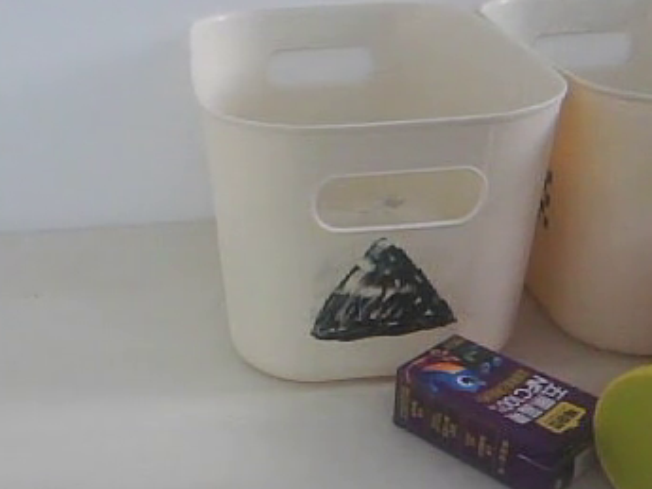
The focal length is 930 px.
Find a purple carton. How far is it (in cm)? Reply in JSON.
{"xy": [511, 420], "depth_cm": 39.8}
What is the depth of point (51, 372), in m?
0.503
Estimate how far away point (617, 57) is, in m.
0.641
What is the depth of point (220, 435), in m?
0.450
